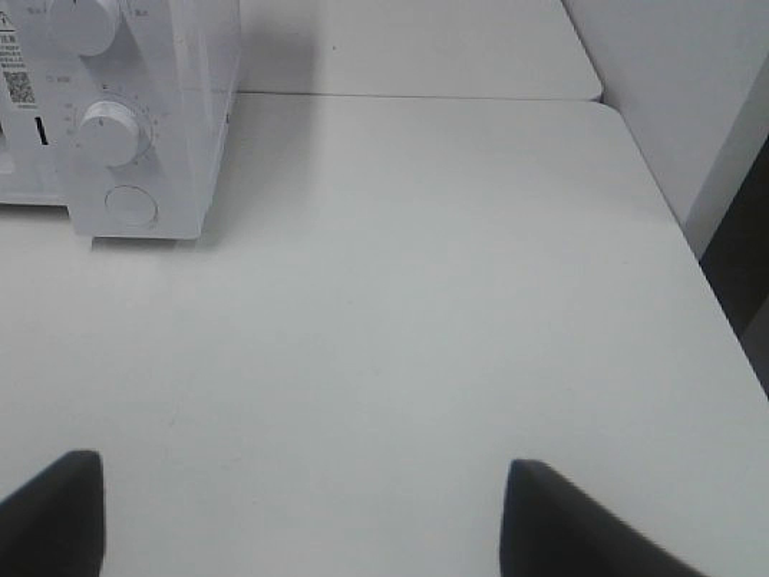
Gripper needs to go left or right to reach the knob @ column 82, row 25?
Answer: Left
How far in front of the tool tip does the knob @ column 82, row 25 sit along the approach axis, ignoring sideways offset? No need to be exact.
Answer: 0.33 metres
